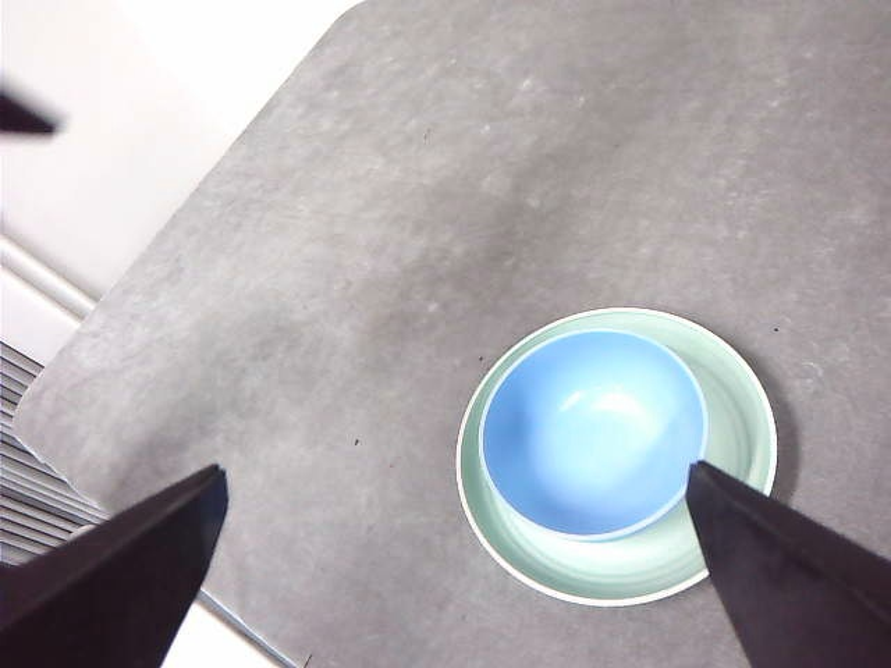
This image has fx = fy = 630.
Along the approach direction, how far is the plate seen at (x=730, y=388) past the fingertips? 0.250 m
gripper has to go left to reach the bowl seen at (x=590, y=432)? no
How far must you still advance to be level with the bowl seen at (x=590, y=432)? 0.266 m
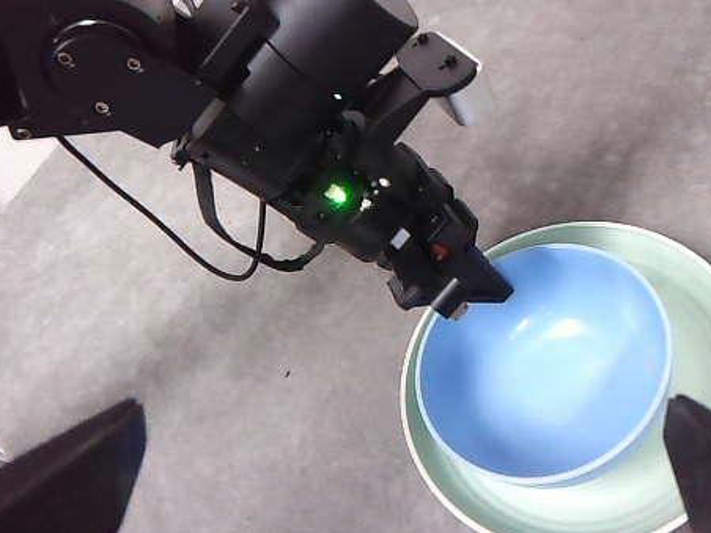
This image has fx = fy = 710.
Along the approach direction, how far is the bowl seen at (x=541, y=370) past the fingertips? 0.253 m
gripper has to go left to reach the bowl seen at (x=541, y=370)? no
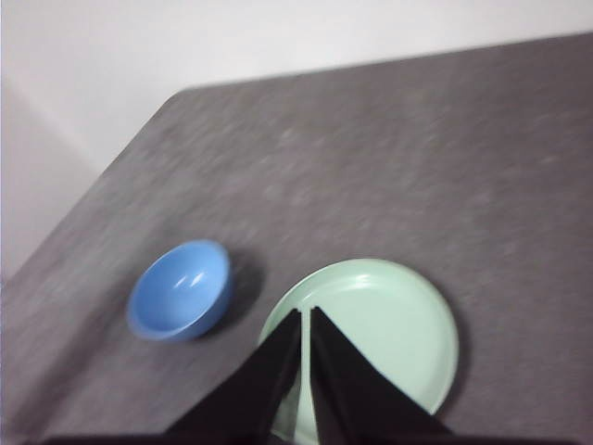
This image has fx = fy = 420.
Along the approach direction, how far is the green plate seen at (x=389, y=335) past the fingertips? 0.247 m
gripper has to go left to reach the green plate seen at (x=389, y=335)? no
